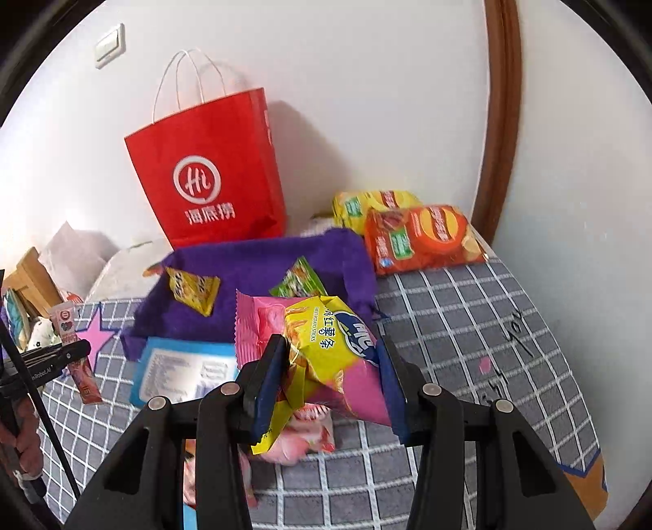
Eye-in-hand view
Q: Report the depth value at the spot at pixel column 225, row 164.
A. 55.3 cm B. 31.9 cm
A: B.
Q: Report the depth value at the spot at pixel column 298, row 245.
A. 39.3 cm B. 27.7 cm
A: A.
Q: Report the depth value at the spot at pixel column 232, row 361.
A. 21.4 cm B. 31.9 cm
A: A.
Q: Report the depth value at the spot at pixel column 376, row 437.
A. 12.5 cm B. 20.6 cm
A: B.
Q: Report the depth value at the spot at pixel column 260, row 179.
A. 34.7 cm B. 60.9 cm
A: A.
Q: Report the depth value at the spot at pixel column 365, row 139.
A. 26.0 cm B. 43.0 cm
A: B.
